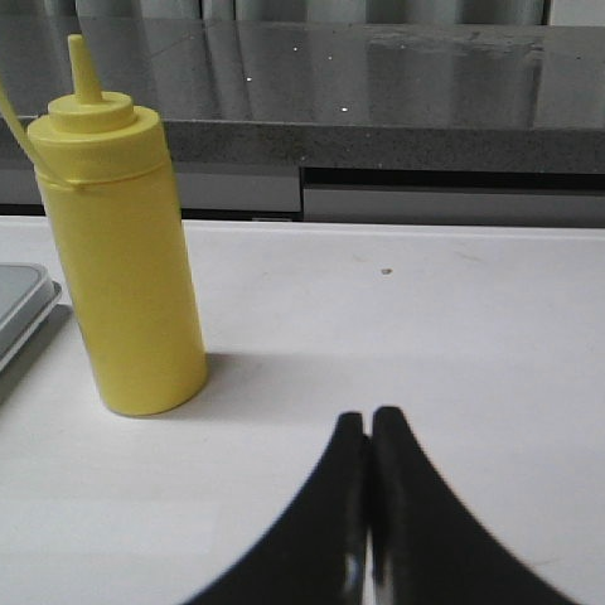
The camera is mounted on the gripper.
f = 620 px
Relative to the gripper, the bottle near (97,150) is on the left.
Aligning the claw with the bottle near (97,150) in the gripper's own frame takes 12.5 centimeters left and 3.1 centimeters up.
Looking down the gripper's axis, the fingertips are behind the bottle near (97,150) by 18.2 centimeters.
